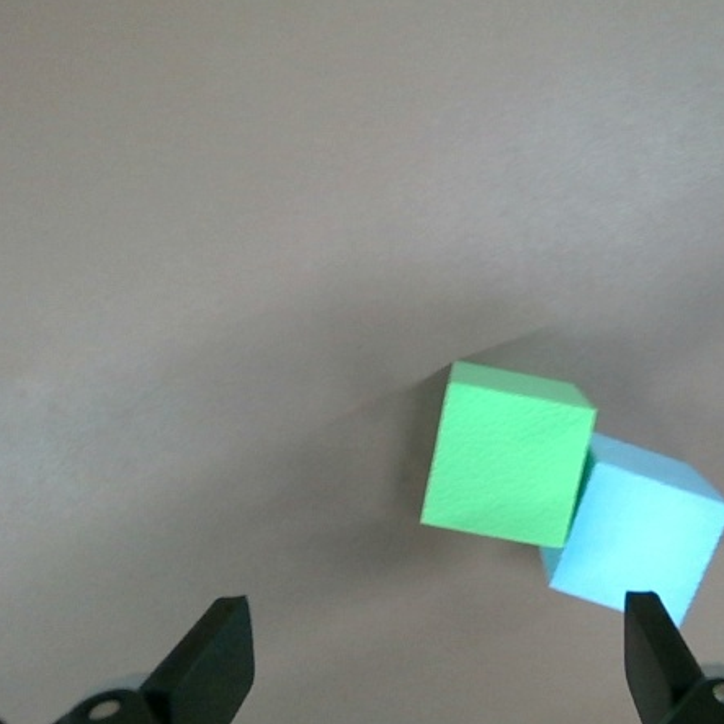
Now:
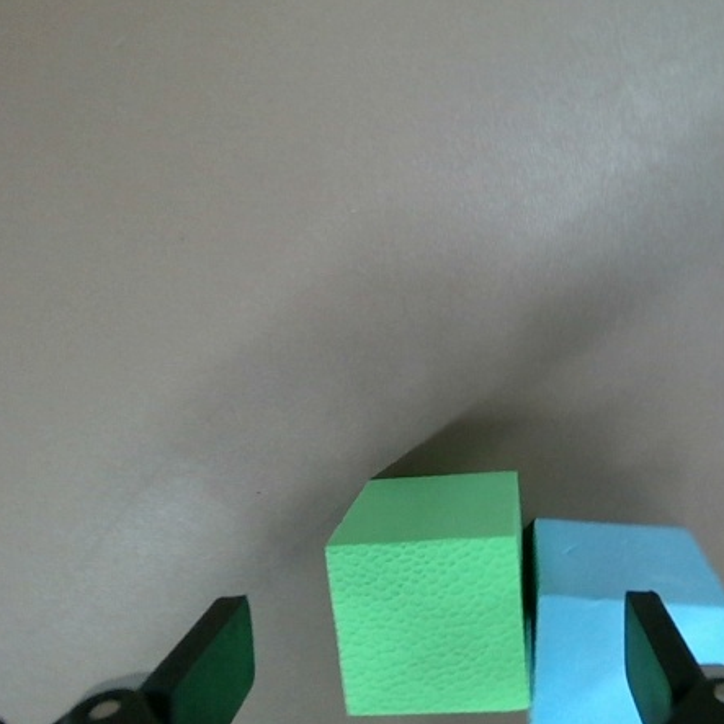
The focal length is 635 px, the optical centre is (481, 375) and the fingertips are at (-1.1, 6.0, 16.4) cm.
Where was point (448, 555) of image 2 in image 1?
[543, 411]
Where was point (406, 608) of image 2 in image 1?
[497, 445]
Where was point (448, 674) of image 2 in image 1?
[512, 505]
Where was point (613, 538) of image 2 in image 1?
[637, 451]
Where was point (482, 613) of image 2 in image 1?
[554, 463]
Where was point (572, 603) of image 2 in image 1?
[618, 474]
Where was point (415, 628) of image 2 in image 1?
[499, 463]
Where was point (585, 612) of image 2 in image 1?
[625, 482]
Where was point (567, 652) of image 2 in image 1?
[603, 511]
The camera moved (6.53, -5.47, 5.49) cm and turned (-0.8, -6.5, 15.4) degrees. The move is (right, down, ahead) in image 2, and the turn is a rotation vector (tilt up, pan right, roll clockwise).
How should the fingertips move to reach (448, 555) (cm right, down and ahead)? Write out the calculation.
Match in image 1: (543, 411)
Lens distortion: small
With the camera's turn undone = (543, 411) rotated by (0.8, 6.5, -15.4) degrees = (622, 375)
Parallax in y = 375 - 555 = -180 px
Pixels from centre = 375 - 375 = 0 px
Depth = (focal length * move down - pixels from centre * move ahead) / parallax = (635 * (-5.47) - 0 * 5.49) / (-180) = (-3473.45 - 0) / (-180) = -3473.45 / (-180) = 19.3 cm
Right of the camera = (x - centre x) * depth / focal length = (448 - 481) * 19.3 / 635 = -1.0 cm
Down from the camera = (y - centre y) * depth / focal length = (555 - 375) * 19.3 / 635 = 5.5 cm
Offset = (right, down, depth) - fingertips = (-1.0, 5.5, 19.3) - (-1.1, 6.0, 16.4) = (0.1, -0.5, 2.9) cm
Between the fingers? no
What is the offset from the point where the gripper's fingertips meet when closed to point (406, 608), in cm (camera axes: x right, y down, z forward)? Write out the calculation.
Match in image 1: (497, 445)
Lens distortion: small
With the camera's turn undone = (497, 445) rotated by (0.8, 6.5, -15.4) degrees = (586, 420)
Parallax in y = 420 - 608 = -188 px
Pixels from centre = 420 - 375 = 45 px
Depth = (focal length * move down - pixels from centre * move ahead) / parallax = (635 * (-5.47) - 45 * 5.49) / (-188) = (-3473.45 - 247.05) / (-188) = -3720.5 / (-188) = 19.8 cm
Right of the camera = (x - centre x) * depth / focal length = (406 - 481) * 19.8 / 635 = -2.3 cm
Down from the camera = (y - centre y) * depth / focal length = (608 - 375) * 19.8 / 635 = 7.3 cm
Offset = (right, down, depth) - fingertips = (-2.3, 7.3, 19.8) - (-1.1, 6.0, 16.4) = (-1.2, 1.3, 3.4) cm
Between the fingers? no
